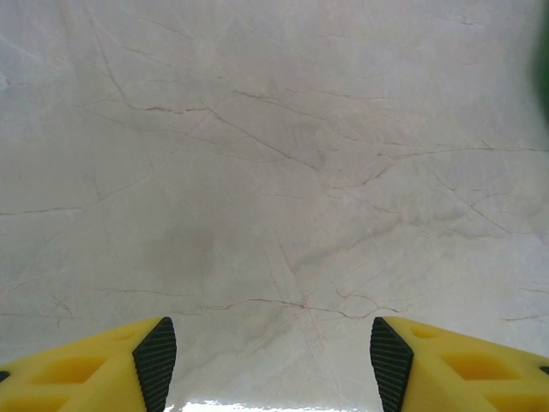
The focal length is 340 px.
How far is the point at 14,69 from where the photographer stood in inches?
5.54

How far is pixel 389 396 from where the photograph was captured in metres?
0.08

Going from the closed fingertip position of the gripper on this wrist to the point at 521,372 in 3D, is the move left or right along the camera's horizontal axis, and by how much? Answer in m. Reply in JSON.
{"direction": "right", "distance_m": 0.045}

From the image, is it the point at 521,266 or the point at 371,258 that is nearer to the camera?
the point at 371,258

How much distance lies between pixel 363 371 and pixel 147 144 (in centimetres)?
14.8

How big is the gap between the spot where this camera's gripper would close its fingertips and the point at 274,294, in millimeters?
64

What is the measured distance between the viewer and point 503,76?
0.21 meters

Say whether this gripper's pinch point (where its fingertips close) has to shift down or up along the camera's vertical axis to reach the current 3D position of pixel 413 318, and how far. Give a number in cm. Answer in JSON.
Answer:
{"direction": "down", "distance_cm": 2.3}

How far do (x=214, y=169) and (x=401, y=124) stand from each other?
10.7 centimetres

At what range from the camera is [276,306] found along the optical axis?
0.16 meters

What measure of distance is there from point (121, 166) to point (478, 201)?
0.19 m

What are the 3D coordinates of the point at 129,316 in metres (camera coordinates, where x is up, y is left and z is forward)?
(-0.046, 0.059, 0.140)

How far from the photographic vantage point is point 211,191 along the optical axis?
0.15 metres

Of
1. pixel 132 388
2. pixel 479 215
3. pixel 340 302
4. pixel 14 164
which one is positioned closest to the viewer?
pixel 132 388

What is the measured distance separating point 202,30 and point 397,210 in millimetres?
135

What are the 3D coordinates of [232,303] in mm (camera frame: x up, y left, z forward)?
(-43, 17, 151)

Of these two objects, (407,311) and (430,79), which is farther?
(430,79)

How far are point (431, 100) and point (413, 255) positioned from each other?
0.09 meters

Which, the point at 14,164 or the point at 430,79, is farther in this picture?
the point at 430,79

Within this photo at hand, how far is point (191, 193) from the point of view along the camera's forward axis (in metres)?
0.15

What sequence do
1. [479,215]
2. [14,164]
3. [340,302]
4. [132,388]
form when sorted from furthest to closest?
[479,215] > [340,302] > [14,164] > [132,388]

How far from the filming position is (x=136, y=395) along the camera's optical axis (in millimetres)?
69

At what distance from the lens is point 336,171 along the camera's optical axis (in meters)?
0.17

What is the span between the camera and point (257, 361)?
151mm

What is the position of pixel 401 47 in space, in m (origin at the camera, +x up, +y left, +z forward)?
(0.092, -0.076, 0.193)

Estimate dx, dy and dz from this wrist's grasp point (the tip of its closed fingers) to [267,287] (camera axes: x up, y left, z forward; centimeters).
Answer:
(-0.2, 0.2, 6.3)

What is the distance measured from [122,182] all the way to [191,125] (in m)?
0.04
